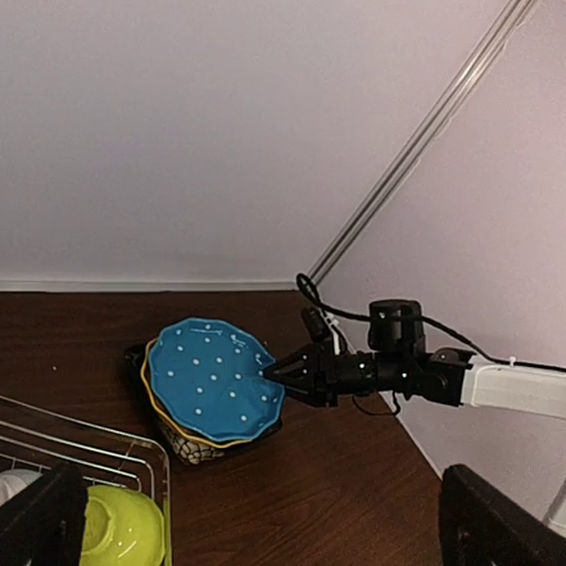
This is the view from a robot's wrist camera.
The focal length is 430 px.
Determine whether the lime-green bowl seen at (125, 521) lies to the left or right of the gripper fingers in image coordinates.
left
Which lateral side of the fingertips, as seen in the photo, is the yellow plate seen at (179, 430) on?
left
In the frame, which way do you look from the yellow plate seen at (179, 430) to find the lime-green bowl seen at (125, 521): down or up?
down
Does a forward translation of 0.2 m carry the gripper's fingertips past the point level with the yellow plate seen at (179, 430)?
no
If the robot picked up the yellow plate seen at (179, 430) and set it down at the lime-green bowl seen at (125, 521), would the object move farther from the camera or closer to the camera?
closer
